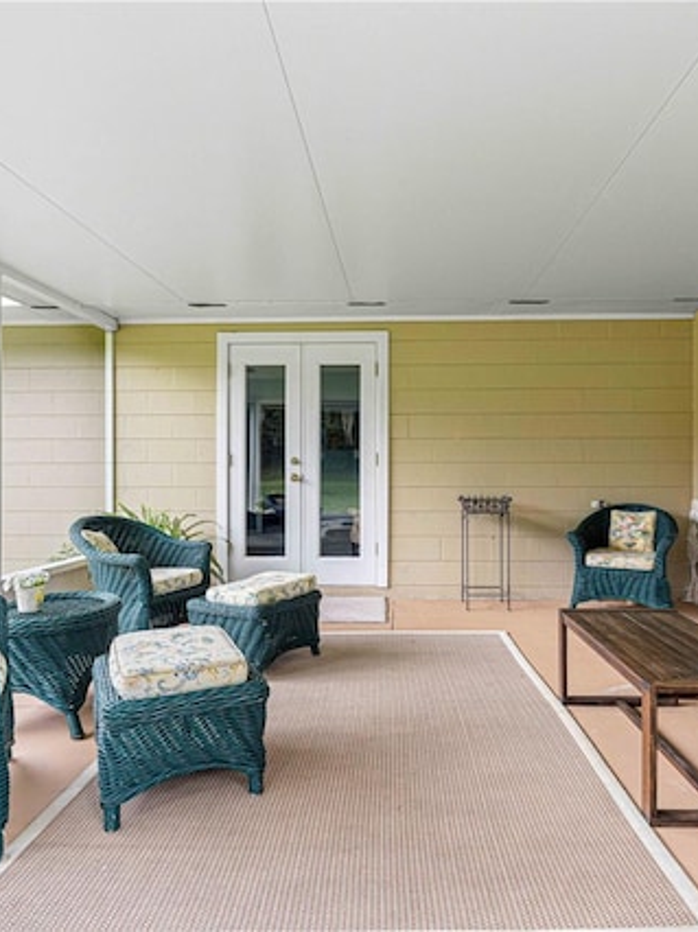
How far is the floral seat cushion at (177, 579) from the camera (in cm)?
401.6
